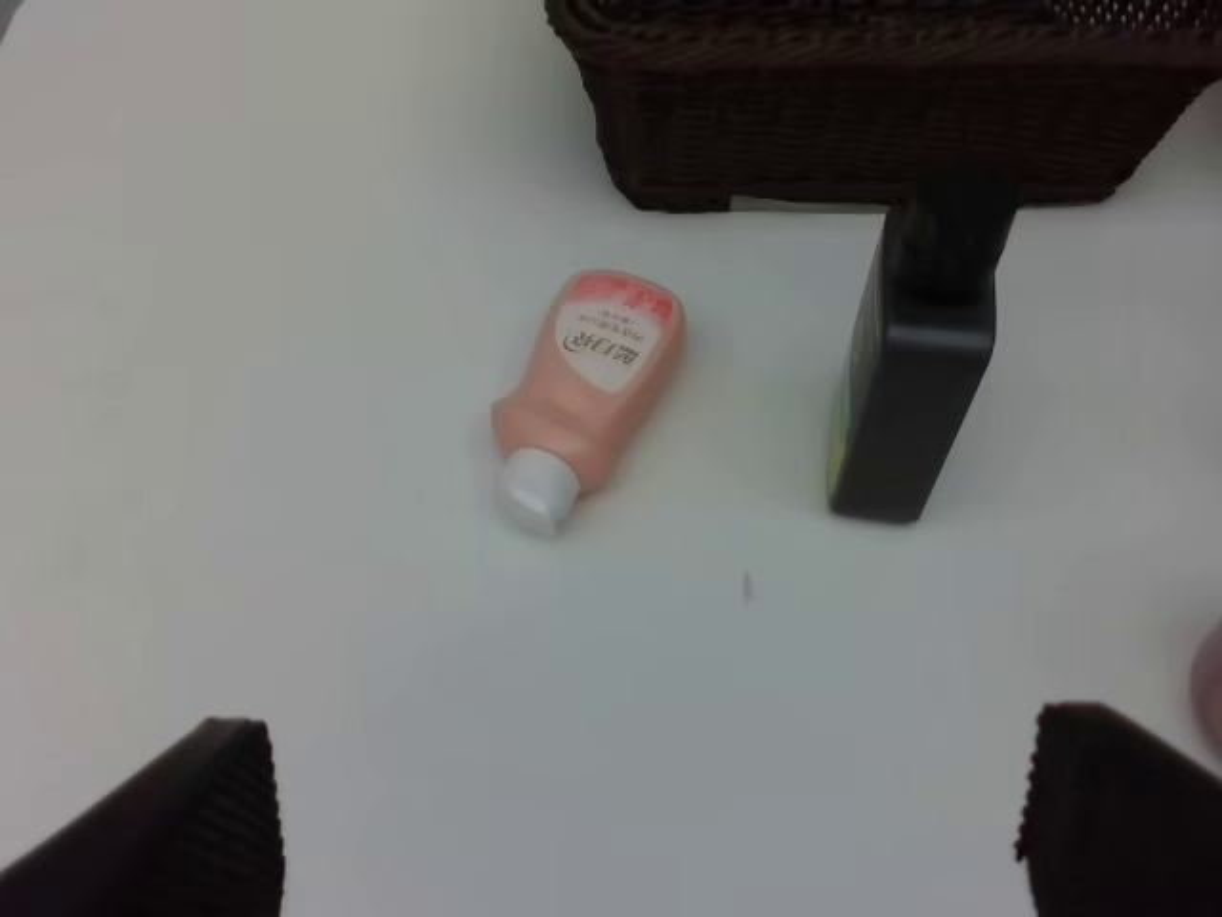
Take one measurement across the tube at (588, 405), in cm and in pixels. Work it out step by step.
Physical size ≈ 4.9 cm
Opposite edges: (525, 369), (638, 433)
Apparent size = √((638 - 525)² + (433 - 369)²) = 130 px
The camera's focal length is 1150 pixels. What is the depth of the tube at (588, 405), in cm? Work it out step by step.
Depth = focal length × physical size / apparent size = 1150 × 4.9 / 130 = 43.3 cm
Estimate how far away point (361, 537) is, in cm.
42.3
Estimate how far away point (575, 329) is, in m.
0.445
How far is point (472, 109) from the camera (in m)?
0.563
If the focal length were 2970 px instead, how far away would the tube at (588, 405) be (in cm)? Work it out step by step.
Depth = focal length × physical size / apparent size = 2970 × 4.9 / 130 = 111.9 cm
